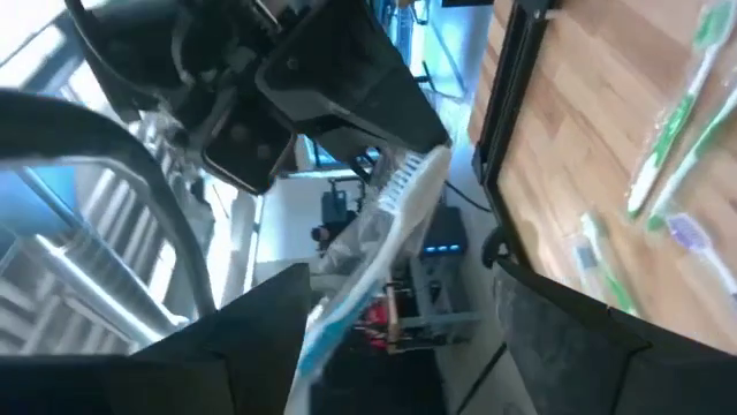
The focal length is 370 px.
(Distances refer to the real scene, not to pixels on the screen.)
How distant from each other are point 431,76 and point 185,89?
15.098 ft

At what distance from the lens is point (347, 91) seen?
153mm

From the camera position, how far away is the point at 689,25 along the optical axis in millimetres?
282

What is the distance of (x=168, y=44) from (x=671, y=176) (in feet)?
1.218

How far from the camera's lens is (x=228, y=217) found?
443.0 cm

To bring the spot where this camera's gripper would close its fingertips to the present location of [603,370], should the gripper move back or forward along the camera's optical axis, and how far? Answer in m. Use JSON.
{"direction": "back", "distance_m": 0.046}

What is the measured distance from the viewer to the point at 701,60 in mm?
269

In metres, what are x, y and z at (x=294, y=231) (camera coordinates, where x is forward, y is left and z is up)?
(4.594, 0.942, -0.246)

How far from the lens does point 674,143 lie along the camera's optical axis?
0.294 m

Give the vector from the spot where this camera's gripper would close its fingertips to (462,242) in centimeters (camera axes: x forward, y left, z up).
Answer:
(367.7, -91.8, -30.1)

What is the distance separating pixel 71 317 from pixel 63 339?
139mm

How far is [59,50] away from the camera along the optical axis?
1.961 meters

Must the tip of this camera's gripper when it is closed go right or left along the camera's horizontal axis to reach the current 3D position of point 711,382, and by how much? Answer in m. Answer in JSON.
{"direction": "right", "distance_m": 0.032}

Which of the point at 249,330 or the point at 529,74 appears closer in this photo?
the point at 249,330

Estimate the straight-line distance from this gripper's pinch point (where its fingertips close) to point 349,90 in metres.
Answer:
0.083

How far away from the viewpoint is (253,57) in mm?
181

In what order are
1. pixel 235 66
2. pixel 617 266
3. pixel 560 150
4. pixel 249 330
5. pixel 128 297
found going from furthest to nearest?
pixel 128 297 → pixel 560 150 → pixel 617 266 → pixel 235 66 → pixel 249 330

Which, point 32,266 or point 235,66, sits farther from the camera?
point 32,266

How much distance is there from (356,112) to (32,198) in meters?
2.308

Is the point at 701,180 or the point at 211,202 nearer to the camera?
the point at 701,180

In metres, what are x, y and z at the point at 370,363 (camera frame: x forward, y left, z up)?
(3.929, 0.007, -1.610)

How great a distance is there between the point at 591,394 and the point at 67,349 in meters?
3.030

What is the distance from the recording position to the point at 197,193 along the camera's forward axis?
13.281 feet

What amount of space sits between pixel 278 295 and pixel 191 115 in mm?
139

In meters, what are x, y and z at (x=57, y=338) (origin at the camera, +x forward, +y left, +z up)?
(2.207, 1.878, -0.761)

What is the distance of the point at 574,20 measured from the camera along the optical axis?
0.422 metres

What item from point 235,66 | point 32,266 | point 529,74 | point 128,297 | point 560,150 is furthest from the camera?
point 128,297
